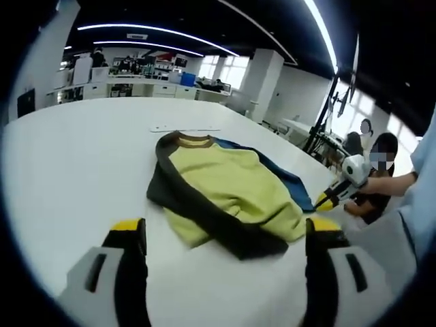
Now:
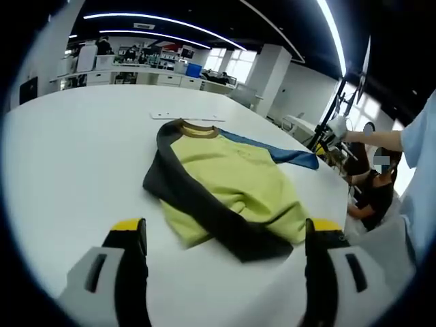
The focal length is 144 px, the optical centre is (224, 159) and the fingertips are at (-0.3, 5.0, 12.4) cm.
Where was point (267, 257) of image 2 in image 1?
[263, 254]
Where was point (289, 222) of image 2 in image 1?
[282, 221]
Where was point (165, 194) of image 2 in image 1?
[168, 202]
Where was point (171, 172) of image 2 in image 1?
[171, 182]
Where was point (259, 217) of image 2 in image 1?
[254, 218]
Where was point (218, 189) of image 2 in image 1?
[215, 195]
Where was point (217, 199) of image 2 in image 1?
[214, 205]
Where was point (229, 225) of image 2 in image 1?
[227, 227]
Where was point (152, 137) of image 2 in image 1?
[151, 149]
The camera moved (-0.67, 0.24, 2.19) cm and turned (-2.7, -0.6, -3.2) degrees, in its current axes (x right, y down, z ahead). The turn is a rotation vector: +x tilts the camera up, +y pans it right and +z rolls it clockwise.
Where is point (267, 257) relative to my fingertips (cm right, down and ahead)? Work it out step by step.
Same point in image 1: (263, 254)
Lens distortion: large, but it has little effect on this depth
With the camera's turn undone = (263, 254) rotated by (2.7, 0.6, 3.2) degrees = (258, 247)
Shift in y = 247 − 257 = -10 px
Pixels from centre = 247 − 159 = 88 px
Depth = (focal length × move down − pixels from centre × move ahead) ÷ shift = (144 × 0.24 − 88 × 2.19) ÷ (-10) = (34.56 − 192.72) ÷ (-10) = -158.16 ÷ (-10) = 15.8 cm
Right of the camera ≈ 6.0 cm
Down from the camera ≈ 13.5 cm
Offset = (right, down, depth) − fingertips = (6.0, 13.5, 15.8) − (-0.3, 5.0, 12.4) = (6.3, 8.5, 3.4) cm
Between the fingers? no
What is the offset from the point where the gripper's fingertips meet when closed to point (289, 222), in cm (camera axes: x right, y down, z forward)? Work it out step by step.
Same point in image 1: (282, 221)
Lens distortion: too large to triangulate
Estimated depth ≈ 19.2 cm
Right of the camera ≈ 10.1 cm
Down from the camera ≈ 9.8 cm
Offset = (right, down, depth) − fingertips = (10.1, 9.8, 19.2) − (-0.3, 5.0, 12.4) = (10.4, 4.8, 6.8) cm
Between the fingers? no
